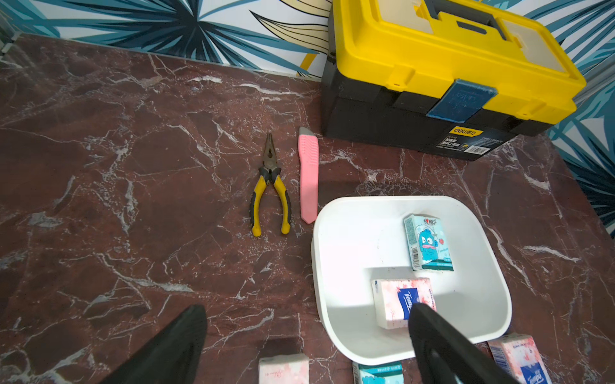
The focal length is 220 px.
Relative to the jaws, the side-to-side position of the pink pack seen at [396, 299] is 11.2 cm to the right.
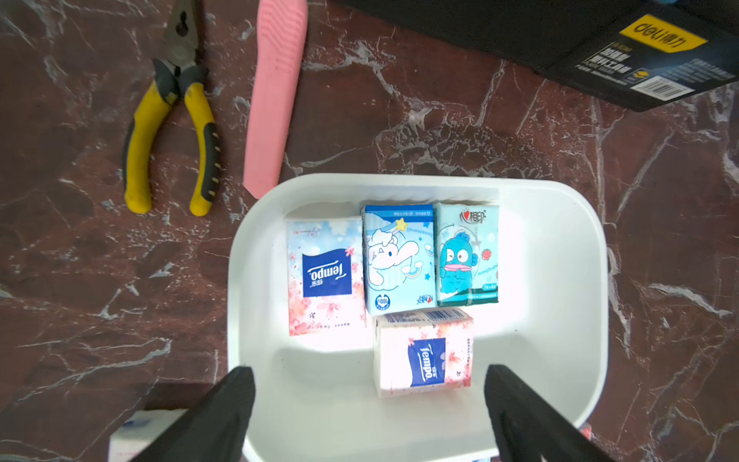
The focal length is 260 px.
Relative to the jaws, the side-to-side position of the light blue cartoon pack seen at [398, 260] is 2.2 cm to the right.
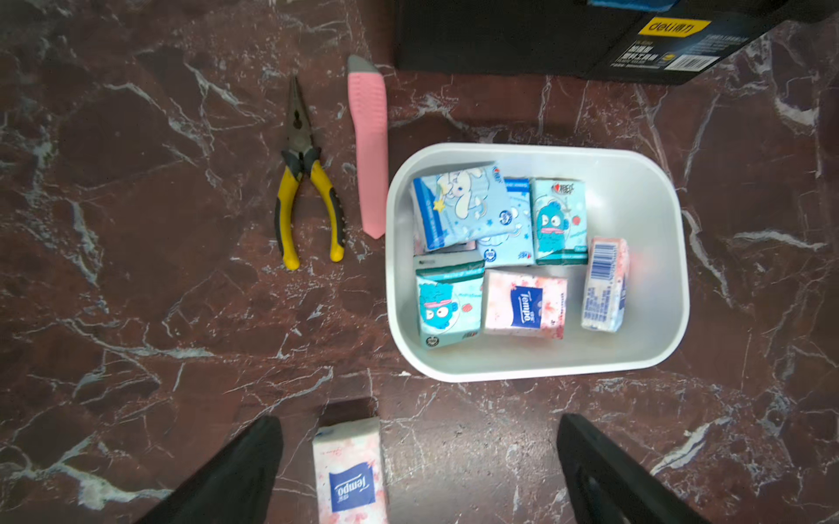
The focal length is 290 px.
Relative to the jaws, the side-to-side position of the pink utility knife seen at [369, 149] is 4.5 cm to the left.
